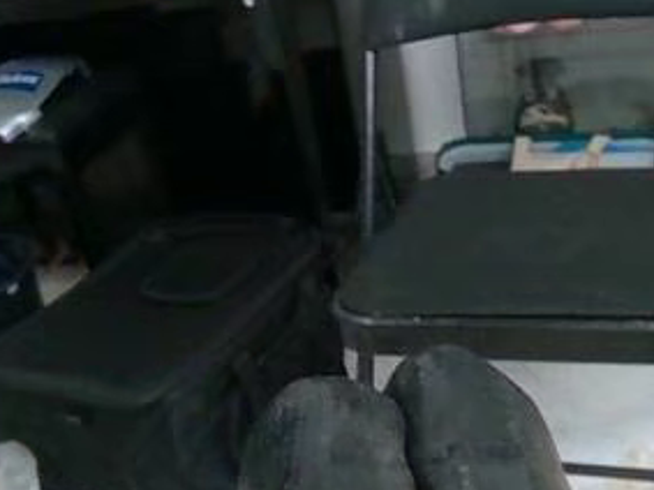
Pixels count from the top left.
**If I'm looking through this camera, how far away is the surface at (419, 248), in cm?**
101.4 centimeters.

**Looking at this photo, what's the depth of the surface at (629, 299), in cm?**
85.2 centimeters.

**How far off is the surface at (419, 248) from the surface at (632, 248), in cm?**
21.8 centimeters.

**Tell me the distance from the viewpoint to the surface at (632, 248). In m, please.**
0.931 meters.

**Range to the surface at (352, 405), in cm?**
7.7 centimeters.

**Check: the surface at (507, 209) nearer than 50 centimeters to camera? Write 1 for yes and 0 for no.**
0

